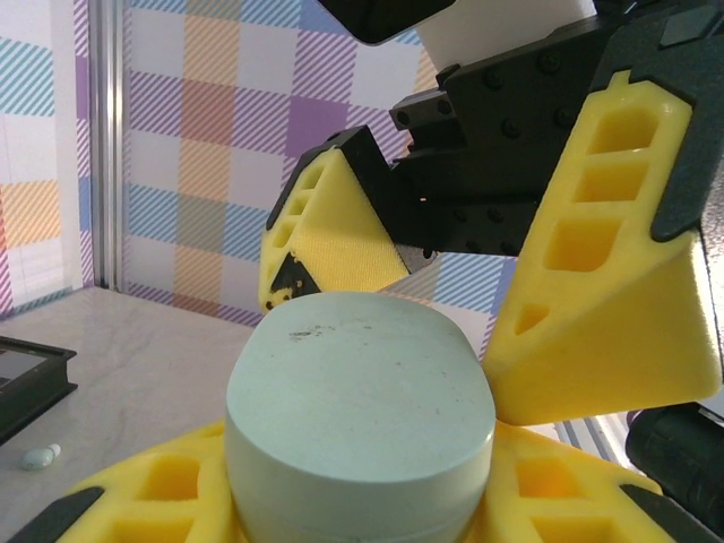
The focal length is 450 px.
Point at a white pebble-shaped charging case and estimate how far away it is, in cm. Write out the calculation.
Pixel: (360, 410)
Edges: (227, 417), (494, 417)
Size in the image = 494 - 227 = 267 px
Real size ≈ 3.4 cm
Depth = focal length × real size / size in the image = 450 × 3.4 / 267 = 5.7 cm
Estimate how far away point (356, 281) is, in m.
0.16
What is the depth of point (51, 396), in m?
0.43
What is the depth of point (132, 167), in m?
0.73
